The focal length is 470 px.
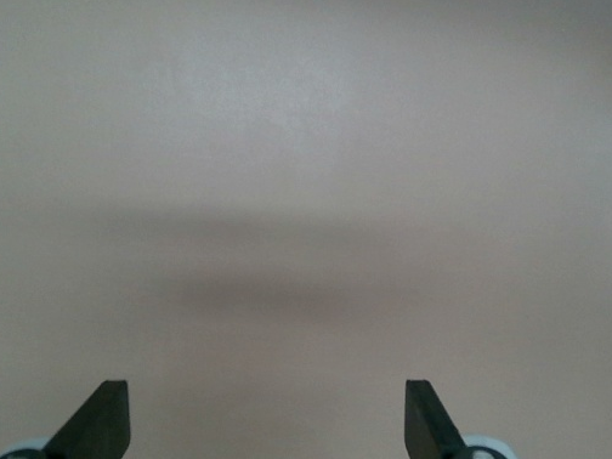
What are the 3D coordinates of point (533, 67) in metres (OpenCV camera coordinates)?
(0.252, -0.180, 0.516)

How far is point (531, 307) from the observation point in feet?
1.870

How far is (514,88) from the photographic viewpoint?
1.702 ft

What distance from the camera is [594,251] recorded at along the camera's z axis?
1.855ft

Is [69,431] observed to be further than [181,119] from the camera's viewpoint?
No

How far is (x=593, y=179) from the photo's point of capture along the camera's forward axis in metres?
0.546

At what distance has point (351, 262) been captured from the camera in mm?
547

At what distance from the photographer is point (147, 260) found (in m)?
0.532

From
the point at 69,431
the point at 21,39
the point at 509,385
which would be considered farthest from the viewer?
the point at 509,385

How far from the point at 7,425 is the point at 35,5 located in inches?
19.09

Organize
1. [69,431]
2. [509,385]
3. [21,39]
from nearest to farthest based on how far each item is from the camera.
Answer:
[69,431] < [21,39] < [509,385]

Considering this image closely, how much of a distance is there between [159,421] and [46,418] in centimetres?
13.6

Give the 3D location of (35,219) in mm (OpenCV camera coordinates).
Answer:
(-302, -12, 516)

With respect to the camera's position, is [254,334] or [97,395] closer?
[97,395]

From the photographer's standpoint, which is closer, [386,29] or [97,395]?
[97,395]

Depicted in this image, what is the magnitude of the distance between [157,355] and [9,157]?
0.276 metres

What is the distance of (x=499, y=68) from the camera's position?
1.686 ft

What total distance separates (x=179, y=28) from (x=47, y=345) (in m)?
0.393

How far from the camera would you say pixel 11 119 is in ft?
1.611

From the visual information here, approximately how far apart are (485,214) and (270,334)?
0.286 metres

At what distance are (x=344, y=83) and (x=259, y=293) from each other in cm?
25.5

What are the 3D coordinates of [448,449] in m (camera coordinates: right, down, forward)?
(0.034, 0.053, 0.115)

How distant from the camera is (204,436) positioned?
1.903 feet
